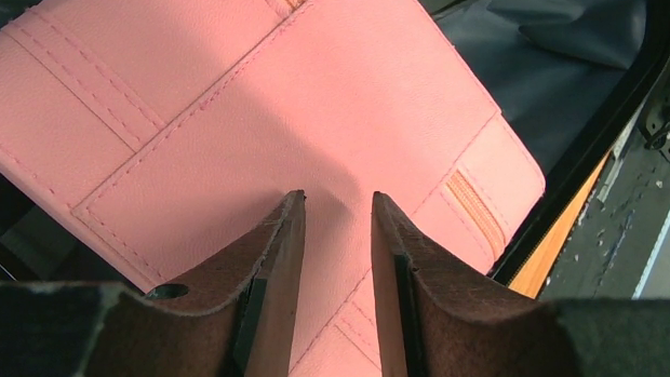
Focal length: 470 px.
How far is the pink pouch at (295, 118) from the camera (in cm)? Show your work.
True span ≈ 13.7 cm
Edge pixels: (120, 270), (422, 10)
Apparent span = √((422 − 120)² + (270 − 10)²) = 399 px
Distance = focal length × true span ÷ apparent span = 470 × 13.7 ÷ 399 = 16.1 cm
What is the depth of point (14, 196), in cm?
17.8
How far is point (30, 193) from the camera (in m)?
0.128
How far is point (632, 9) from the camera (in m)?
0.333
